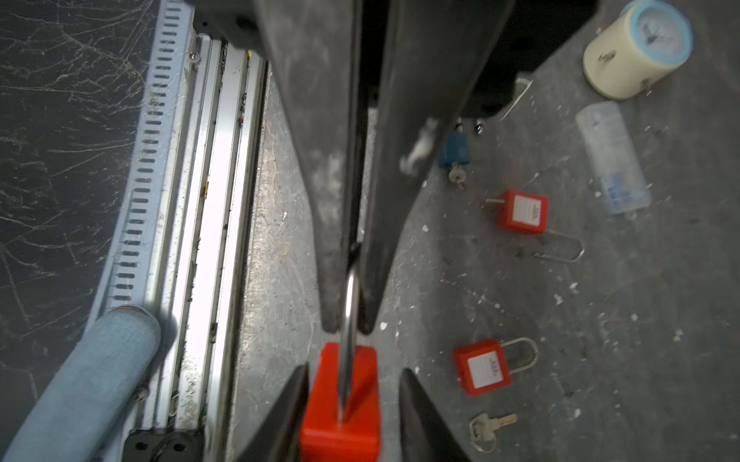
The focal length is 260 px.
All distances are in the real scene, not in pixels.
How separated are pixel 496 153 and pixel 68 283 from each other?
19.50 inches

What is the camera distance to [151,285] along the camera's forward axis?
27.6cm

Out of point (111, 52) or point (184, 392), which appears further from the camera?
point (111, 52)

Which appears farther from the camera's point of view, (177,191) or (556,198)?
(556,198)

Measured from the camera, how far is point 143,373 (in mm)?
264

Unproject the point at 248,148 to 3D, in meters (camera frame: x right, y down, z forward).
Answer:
(-0.122, -0.089, 0.306)

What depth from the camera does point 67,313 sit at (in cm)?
26.7

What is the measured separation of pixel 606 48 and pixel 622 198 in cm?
16.8

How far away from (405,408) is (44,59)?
1.647 ft

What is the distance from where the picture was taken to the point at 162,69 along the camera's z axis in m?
0.311

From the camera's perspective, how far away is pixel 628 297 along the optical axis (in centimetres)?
30.1

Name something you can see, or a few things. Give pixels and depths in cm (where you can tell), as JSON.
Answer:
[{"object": "blue padlock", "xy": [454, 153]}, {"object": "loose silver key", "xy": [490, 426], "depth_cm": 27.3}]

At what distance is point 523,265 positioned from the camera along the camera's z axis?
11.84 inches

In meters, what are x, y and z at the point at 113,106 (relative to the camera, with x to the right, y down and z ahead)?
(-0.277, -0.134, 0.301)

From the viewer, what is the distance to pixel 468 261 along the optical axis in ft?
0.978

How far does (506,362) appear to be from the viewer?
11.18 inches

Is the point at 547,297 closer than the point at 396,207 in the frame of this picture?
No

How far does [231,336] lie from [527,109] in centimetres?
43.3
